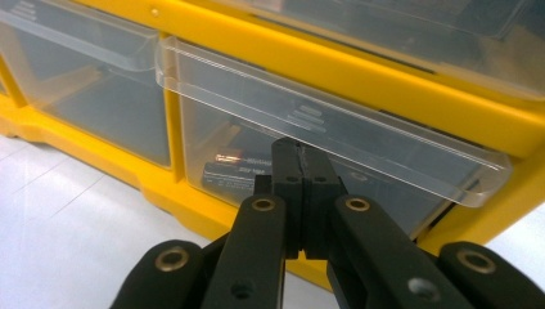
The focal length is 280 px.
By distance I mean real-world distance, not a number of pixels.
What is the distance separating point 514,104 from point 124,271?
170 mm

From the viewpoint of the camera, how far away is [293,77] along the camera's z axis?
0.089m

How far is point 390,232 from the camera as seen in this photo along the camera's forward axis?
0.062 meters

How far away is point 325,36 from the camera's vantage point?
0.266 ft

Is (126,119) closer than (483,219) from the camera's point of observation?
No

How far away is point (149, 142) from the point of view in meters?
0.148

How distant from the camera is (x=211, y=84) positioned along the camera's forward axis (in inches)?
3.96

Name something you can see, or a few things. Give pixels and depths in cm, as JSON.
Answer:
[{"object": "battery", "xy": [234, 169], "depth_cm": 11.9}]

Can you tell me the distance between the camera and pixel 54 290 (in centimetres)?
13.0

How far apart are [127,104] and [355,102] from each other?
0.109m

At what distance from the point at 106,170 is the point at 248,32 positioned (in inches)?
5.30

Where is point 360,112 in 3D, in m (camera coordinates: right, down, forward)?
(0.027, -0.013, 0.086)

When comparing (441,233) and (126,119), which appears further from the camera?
(126,119)

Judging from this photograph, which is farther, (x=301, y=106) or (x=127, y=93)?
(x=127, y=93)

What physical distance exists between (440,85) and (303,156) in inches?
1.72

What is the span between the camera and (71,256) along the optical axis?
0.467 feet

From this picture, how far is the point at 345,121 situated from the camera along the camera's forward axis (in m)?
0.076

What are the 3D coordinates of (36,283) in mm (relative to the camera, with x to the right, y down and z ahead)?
(-111, 61, 131)
